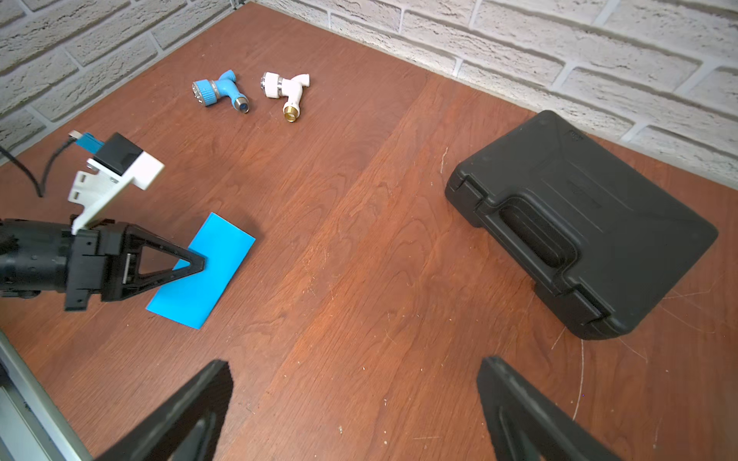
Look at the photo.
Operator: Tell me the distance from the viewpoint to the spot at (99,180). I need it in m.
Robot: 0.239 m.
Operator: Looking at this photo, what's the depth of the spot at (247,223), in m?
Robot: 0.372 m.
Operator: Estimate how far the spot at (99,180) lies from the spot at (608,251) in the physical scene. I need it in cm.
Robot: 52.1 cm.
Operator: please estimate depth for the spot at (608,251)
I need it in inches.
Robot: 11.2 in.
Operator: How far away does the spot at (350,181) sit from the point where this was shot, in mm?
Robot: 402 mm.
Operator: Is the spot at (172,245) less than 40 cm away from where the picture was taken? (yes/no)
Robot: Yes.
